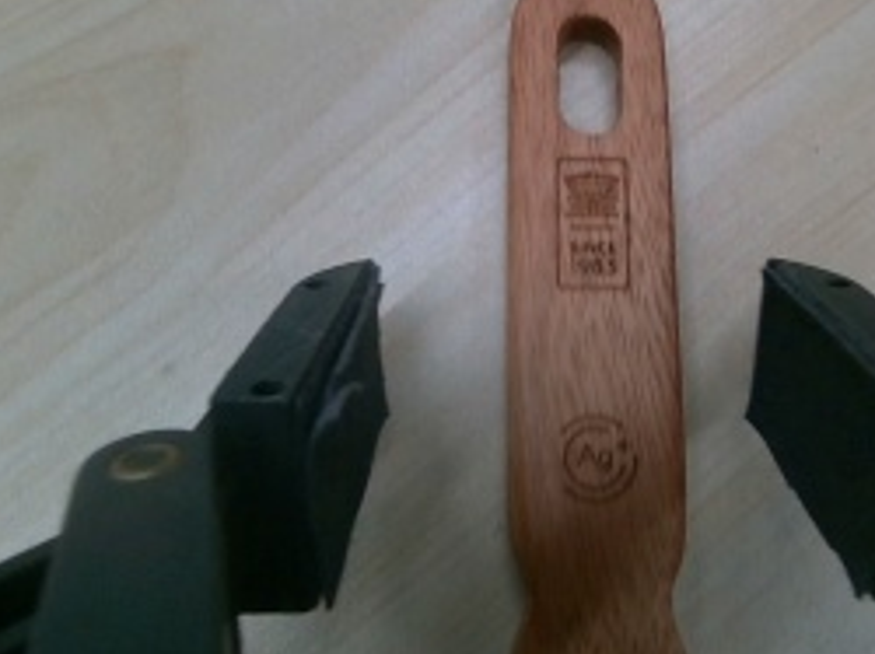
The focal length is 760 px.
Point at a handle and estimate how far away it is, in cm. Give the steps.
Pixel: (596, 505)
Edges: (509, 325), (677, 325)
Size in pixels = 677 - 509 = 168 px
Physical size ~ 2.4 cm
Distance from the camera = focal length * physical size / size in pixels = 760 * 2.4 / 168 = 10.9 cm
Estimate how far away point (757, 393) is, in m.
0.11
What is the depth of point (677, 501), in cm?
10.5
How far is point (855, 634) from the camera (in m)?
0.11
